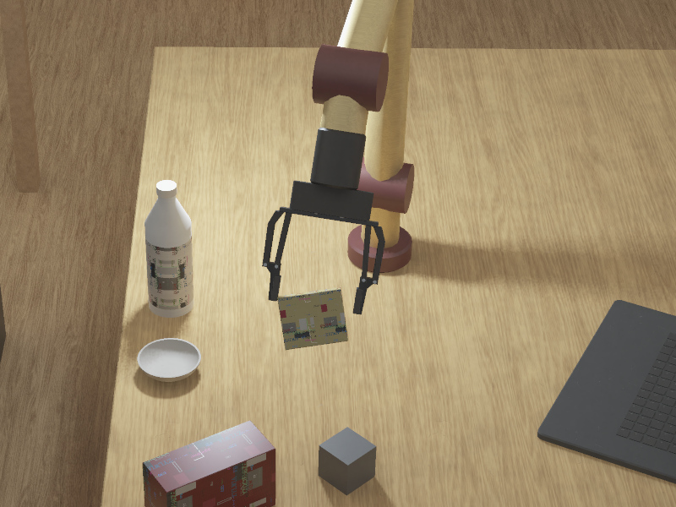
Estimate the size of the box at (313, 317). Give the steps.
Physical size ≈ 8.4 cm
Opposite edges: (281, 323), (344, 313)
Apparent size = √((344 - 281)² + (323 - 313)²) = 64 px
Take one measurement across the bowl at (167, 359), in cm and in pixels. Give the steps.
Physical size ≈ 9.0 cm
Opposite edges: (138, 359), (199, 359)
Apparent size = 199 - 138 = 61 px
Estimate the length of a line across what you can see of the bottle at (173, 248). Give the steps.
Physical size ≈ 6.7 cm
Opposite edges: (146, 249), (191, 248)
Apparent size = √((191 - 146)² + (249 - 248)²) = 45 px
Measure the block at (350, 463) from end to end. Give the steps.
Physical size ≈ 8.4 cm
Opposite edges: (322, 443), (371, 478)
Apparent size = √((371 - 322)² + (478 - 443)²) = 60 px
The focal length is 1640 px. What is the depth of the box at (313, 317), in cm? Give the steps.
Depth = focal length · physical size / apparent size = 1640 · 8.4 / 64 = 215.2 cm
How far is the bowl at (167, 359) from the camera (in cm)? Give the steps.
Depth = focal length · physical size / apparent size = 1640 · 9.0 / 61 = 242.0 cm
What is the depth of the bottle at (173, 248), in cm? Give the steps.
Depth = focal length · physical size / apparent size = 1640 · 6.7 / 45 = 244.2 cm
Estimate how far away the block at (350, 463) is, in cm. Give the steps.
Depth = focal length · physical size / apparent size = 1640 · 8.4 / 60 = 229.6 cm
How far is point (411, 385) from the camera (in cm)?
239.0
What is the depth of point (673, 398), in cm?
236.2
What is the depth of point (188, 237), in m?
2.446
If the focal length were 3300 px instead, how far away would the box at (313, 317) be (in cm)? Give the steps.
Depth = focal length · physical size / apparent size = 3300 · 8.4 / 64 = 433.1 cm
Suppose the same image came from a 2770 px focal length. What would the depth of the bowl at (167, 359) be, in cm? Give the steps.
Depth = focal length · physical size / apparent size = 2770 · 9.0 / 61 = 408.7 cm
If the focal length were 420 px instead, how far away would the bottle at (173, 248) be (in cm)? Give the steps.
Depth = focal length · physical size / apparent size = 420 · 6.7 / 45 = 62.5 cm
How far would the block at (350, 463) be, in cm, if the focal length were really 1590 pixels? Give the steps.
Depth = focal length · physical size / apparent size = 1590 · 8.4 / 60 = 222.6 cm
